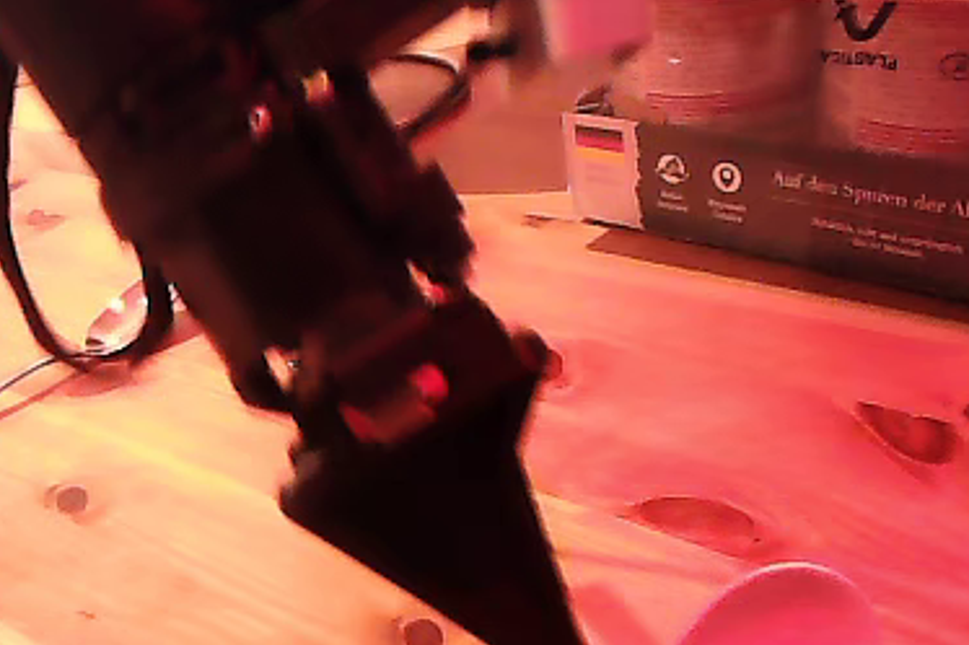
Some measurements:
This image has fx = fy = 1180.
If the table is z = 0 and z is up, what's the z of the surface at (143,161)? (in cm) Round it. 17 centimeters.
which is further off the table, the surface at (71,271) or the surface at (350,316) The surface at (350,316).
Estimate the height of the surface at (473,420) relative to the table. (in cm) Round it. 11 centimeters.
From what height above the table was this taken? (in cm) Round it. 25 centimeters.
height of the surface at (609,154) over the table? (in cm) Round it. 4 centimeters.
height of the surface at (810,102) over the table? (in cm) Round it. 7 centimeters.
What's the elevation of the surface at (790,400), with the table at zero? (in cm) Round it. 0 centimeters.
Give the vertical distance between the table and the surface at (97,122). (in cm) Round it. 18 centimeters.
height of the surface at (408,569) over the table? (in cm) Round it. 8 centimeters.
